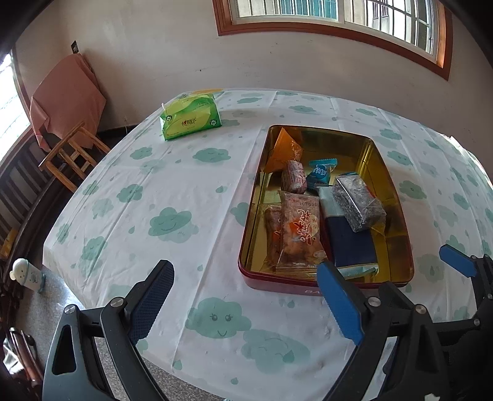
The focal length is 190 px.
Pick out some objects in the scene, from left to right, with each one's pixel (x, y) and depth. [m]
1. green tissue pack: [186, 115], 0.358 m
2. brown snack packet: [272, 214], 0.212 m
3. orange snack wrapper: [285, 149], 0.254 m
4. brown snack packet: [302, 247], 0.166 m
5. small blue candy packet: [320, 176], 0.238 m
6. clear wrapped black snack: [362, 210], 0.162 m

